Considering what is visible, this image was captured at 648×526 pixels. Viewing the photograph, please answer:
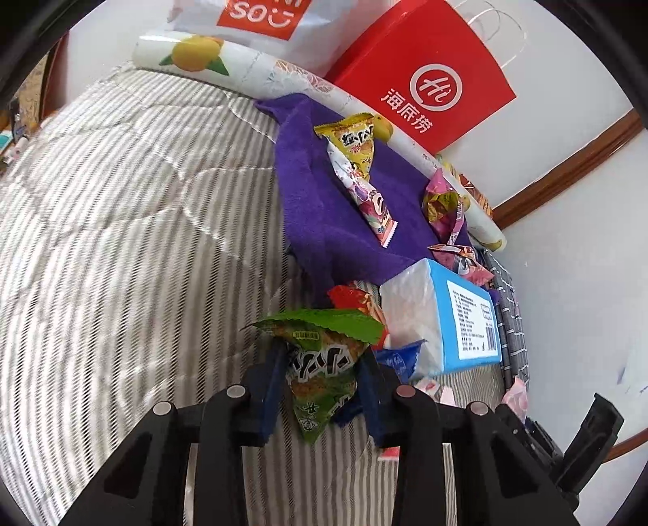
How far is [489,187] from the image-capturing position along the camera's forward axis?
58.9 centimetres

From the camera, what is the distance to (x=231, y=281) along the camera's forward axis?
145mm

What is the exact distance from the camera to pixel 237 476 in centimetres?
4.6

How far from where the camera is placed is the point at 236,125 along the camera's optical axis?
20.2 cm

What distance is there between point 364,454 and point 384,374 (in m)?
0.100

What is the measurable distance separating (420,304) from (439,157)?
0.414 m

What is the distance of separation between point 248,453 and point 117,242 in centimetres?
14.0

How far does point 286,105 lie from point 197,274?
215mm

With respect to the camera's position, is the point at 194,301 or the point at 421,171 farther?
the point at 421,171

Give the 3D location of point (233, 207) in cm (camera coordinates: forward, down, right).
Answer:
(16.6, -5.3, -6.3)

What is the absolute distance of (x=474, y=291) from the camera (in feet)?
0.712

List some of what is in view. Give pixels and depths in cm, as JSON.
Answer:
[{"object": "triangular green snack packet", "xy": [324, 364], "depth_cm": 11.2}, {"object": "purple towel", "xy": [324, 227], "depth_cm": 14.8}, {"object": "yellow triangular packet", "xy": [352, 142], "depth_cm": 24.1}, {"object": "pink-and-white candy wrapper", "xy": [371, 202], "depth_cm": 22.3}, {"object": "blue tissue pack", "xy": [458, 320], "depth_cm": 16.9}, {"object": "striped bedcover", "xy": [122, 223], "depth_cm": 11.2}]

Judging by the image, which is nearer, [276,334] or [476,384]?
[276,334]

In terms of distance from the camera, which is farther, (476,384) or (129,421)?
(476,384)

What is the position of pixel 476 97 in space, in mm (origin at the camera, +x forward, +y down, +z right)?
(249, -287, 243)

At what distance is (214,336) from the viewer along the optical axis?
126 millimetres

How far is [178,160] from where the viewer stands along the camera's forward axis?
0.497 ft

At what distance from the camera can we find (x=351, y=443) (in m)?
0.142
